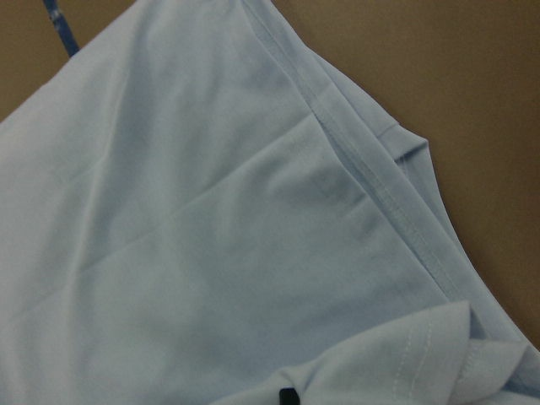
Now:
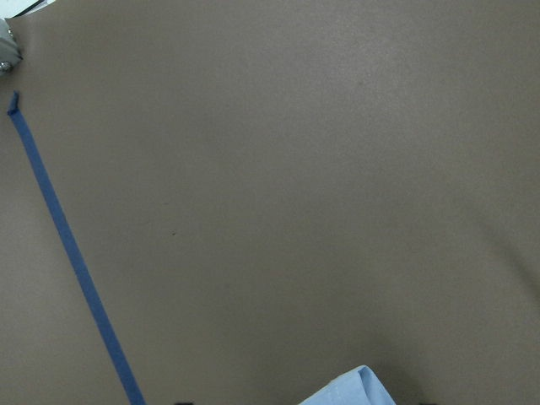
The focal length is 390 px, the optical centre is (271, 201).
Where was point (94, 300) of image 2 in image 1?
out of view
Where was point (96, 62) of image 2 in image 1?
out of view
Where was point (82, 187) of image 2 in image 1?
out of view
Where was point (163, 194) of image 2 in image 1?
out of view
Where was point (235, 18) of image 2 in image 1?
out of view
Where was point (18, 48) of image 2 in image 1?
out of view
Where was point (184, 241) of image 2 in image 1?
out of view
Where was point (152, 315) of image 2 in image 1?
out of view
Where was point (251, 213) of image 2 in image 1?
out of view
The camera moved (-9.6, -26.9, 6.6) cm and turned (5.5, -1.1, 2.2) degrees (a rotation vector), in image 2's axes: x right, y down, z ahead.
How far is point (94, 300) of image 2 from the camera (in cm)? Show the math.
In image 1: out of view, so can't triangulate
Depth ≈ 26.6 cm
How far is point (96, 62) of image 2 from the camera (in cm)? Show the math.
In image 1: out of view, so can't triangulate
Depth ≈ 29.1 cm
